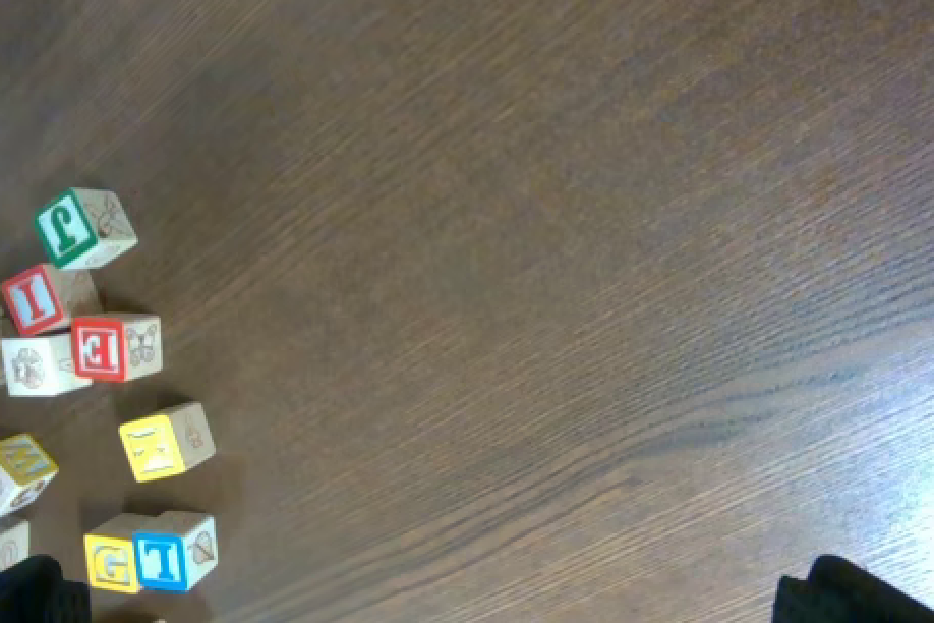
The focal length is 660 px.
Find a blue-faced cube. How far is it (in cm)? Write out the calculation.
Position in the image: (178, 552)
Edges: (135, 551), (216, 551)
Size in the image = 216 - 135 = 81 px
Real size ~ 4.1 cm
Distance from the camera = focal length * real size / size in the image = 660 * 4.1 / 81 = 33.4 cm
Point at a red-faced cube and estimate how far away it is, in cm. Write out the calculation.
Position in the image: (119, 336)
Edges: (72, 348), (161, 348)
Size in the image = 161 - 72 = 89 px
Real size ~ 4.2 cm
Distance from the camera = focal length * real size / size in the image = 660 * 4.2 / 89 = 31.1 cm
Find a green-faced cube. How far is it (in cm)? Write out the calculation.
Position in the image: (86, 233)
Edges: (45, 246), (123, 210)
Size in the image = sqrt((123 - 45)**2 + (246 - 210)**2) = 86 px
Real size ~ 4.1 cm
Distance from the camera = focal length * real size / size in the image = 660 * 4.1 / 86 = 31.5 cm
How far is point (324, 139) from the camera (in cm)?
30.8
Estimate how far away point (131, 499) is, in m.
0.373
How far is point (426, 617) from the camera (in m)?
0.336
